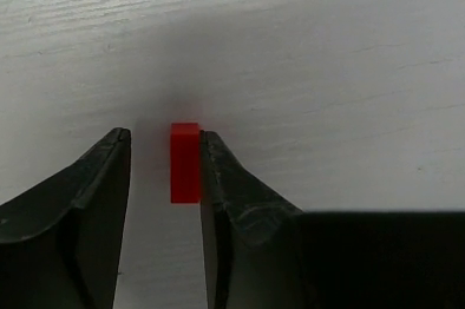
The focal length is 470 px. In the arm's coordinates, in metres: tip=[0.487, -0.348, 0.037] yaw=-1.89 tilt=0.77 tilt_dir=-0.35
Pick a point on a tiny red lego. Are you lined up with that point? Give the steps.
Tiny red lego: pixel (185, 164)
Going straight down, the gripper lands at: (163, 129)
Gap right in the image ≈ 0.008 m
Gap up in the image ≈ -0.011 m
Image right, in the arm's axes = (cos(yaw), sin(yaw)) = (cos(-1.89), sin(-1.89)) = (-0.314, -0.949)
Image up, in the arm's axes = (-sin(yaw), cos(yaw)) = (0.949, -0.314)
Move = gap right × image right + gap up × image up = 0.008 × (-0.314, -0.949) + (-0.011) × (0.949, -0.314) = (-0.013, -0.004) m
Goal = tip + move = (0.487, -0.348) + (-0.013, -0.004) = (0.474, -0.352) m
Length of the move = √((-0.013)² + (-0.004)²) = 0.014 m
Lined up (within 0.02 m)? 0.014 < 0.02, so yes
